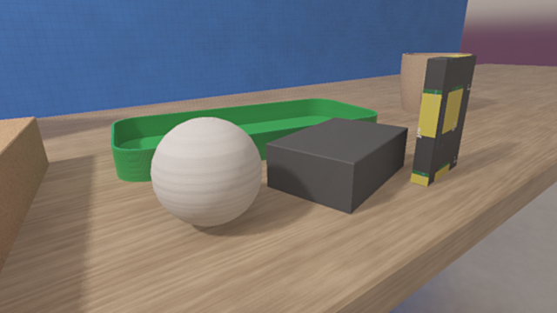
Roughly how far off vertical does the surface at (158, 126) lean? 0°
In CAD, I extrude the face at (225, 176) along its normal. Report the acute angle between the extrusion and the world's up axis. 76°
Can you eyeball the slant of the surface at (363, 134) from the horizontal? 0°
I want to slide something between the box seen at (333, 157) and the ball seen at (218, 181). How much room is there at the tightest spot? 24 mm
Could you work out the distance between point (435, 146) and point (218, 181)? 167 mm
